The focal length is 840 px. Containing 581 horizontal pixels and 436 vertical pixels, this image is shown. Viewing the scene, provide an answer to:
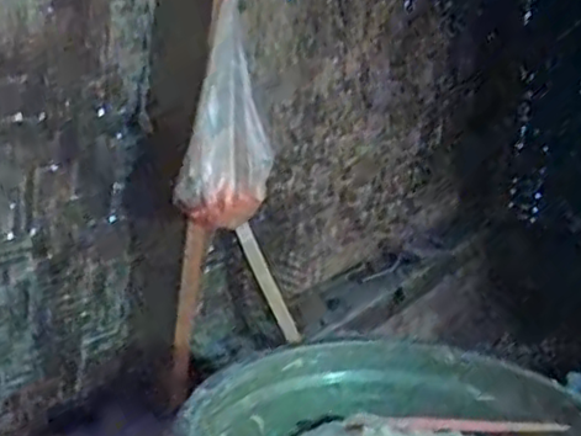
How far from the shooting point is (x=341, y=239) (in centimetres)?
183.9

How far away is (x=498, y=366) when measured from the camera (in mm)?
880

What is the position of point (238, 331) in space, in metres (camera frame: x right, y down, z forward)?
(-0.091, 0.199, 1.475)

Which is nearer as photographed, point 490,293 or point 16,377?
point 16,377

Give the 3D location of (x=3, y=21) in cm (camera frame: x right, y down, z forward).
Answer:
(-32.5, -22.2, 95.7)

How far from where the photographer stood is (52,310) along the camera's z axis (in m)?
1.15

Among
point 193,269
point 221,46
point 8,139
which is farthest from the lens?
point 193,269

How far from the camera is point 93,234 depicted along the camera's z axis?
1.18 meters

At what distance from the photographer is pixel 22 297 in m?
1.10

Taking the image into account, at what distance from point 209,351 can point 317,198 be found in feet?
1.42

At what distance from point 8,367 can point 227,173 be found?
386mm

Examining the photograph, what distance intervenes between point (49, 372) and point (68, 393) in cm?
5.1

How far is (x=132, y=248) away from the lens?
49.11 inches

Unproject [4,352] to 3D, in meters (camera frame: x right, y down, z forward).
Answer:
(-0.371, 0.175, 1.098)

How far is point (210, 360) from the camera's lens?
1.40m

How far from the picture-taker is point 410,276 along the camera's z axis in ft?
6.71

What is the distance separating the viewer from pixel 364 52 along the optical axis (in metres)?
1.79

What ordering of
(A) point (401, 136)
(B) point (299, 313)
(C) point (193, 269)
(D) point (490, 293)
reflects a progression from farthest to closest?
(D) point (490, 293) → (A) point (401, 136) → (B) point (299, 313) → (C) point (193, 269)

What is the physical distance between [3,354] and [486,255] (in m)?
1.78

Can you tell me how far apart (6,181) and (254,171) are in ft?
1.07

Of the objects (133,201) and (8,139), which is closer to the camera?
(8,139)

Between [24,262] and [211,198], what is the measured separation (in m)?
0.26
